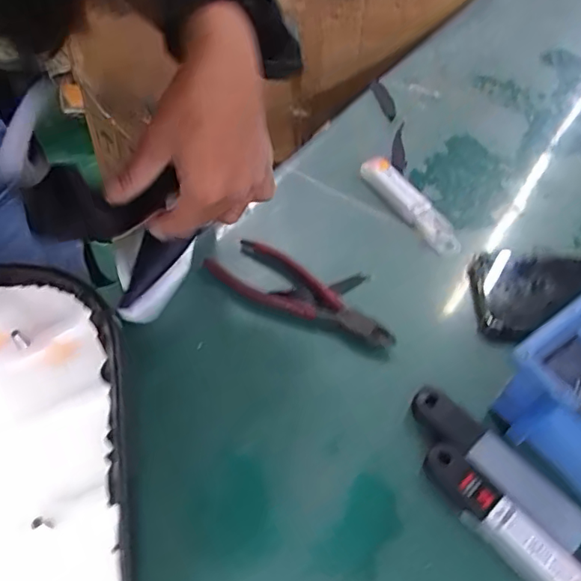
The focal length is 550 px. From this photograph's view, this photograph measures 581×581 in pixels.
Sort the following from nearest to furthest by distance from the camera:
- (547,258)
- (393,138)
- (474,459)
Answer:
(474,459) → (547,258) → (393,138)

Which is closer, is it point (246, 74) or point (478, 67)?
point (246, 74)

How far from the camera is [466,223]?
51.1cm

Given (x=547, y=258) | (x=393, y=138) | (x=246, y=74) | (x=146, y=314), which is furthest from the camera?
(x=393, y=138)

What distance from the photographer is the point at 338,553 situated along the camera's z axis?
0.335 m

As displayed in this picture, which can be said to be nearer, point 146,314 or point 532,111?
point 146,314

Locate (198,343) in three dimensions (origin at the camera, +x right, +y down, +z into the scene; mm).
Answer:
(-70, 40, 414)

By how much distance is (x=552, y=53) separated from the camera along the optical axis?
73.2 cm

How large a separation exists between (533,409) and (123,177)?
0.300 metres

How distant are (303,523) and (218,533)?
0.175 ft

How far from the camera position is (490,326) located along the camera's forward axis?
1.425ft

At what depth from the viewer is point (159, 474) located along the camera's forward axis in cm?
35.6

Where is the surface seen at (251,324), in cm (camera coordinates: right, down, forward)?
(-3.1, 2.7, 42.8)

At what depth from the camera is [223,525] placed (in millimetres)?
343

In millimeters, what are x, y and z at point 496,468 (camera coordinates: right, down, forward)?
(135, 117, 359)

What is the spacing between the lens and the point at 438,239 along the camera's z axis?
19.11 inches

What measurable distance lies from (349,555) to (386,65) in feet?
1.986

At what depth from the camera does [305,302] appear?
0.436 meters

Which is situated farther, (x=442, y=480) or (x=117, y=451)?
(x=442, y=480)

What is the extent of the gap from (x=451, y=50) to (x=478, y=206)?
0.289 meters

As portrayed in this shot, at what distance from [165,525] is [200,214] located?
0.197 m

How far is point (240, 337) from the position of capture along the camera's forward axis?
422 millimetres

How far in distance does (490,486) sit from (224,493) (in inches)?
6.76
